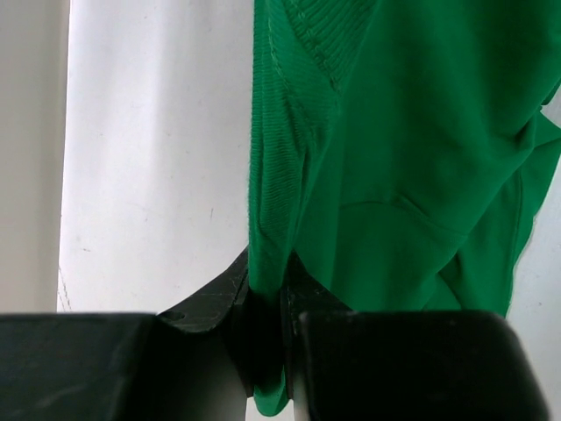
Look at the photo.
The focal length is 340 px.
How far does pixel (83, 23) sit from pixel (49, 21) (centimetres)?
5.7
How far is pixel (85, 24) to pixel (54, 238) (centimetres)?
29.6
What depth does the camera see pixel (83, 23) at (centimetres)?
41.9
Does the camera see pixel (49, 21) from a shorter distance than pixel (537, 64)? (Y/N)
N
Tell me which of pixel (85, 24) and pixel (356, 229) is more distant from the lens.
pixel (85, 24)
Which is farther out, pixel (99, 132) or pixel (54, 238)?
pixel (54, 238)
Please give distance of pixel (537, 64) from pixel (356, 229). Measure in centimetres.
14.6
